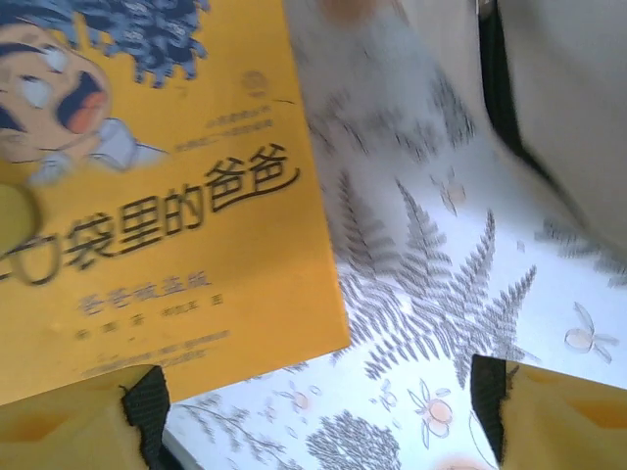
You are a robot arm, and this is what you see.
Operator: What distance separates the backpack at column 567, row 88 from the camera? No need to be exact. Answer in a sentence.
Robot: I'd estimate 122 mm.
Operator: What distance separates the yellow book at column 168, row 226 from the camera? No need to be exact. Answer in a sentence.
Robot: I'd estimate 128 mm.
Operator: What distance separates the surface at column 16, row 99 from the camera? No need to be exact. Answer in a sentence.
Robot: I'd estimate 112 mm.
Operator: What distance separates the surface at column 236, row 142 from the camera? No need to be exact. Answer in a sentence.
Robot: I'd estimate 134 mm.
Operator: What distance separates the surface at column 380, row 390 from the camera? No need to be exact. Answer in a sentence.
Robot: I'd estimate 191 mm.
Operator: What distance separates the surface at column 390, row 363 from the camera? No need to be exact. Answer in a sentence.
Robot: I'd estimate 188 mm.
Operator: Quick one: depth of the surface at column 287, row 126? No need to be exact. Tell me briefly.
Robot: Roughly 138 mm from the viewpoint.
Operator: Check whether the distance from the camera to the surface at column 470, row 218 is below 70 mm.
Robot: No
